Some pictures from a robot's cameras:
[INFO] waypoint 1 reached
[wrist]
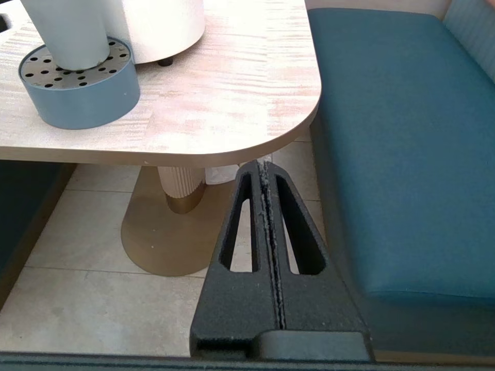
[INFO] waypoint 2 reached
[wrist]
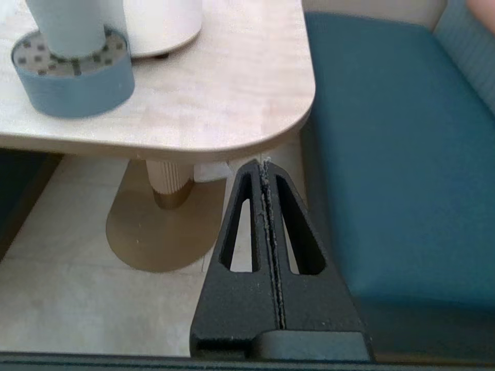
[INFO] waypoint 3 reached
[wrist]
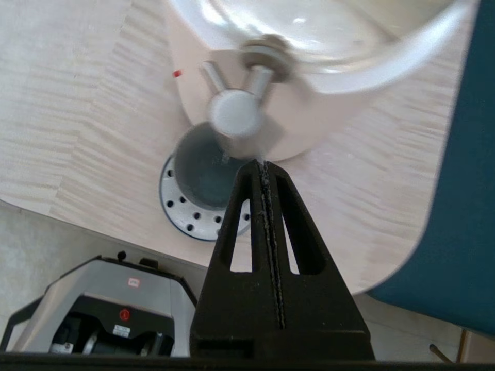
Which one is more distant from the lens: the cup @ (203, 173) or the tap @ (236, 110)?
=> the cup
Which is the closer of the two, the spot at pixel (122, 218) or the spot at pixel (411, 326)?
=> the spot at pixel (122, 218)
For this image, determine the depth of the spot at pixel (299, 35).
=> 7.4 inches
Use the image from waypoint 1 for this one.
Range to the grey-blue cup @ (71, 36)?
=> 12.7 inches
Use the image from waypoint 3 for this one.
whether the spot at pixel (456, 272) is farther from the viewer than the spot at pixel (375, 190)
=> yes
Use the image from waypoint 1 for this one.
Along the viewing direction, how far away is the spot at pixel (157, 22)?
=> 15.7 inches
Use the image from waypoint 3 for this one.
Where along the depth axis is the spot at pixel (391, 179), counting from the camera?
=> 18.0 inches
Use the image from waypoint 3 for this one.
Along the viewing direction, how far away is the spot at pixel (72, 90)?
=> 16.4 inches
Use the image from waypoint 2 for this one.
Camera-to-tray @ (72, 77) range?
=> 12.6 inches
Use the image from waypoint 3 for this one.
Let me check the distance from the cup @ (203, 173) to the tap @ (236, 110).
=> 4.6 inches
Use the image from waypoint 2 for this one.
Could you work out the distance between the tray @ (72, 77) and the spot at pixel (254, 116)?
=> 7.6 inches
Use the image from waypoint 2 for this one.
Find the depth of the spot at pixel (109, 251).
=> 41.7 inches
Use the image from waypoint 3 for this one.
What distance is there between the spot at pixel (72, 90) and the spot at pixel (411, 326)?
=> 50.1 inches
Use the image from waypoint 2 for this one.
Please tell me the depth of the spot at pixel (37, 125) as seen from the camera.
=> 13.3 inches
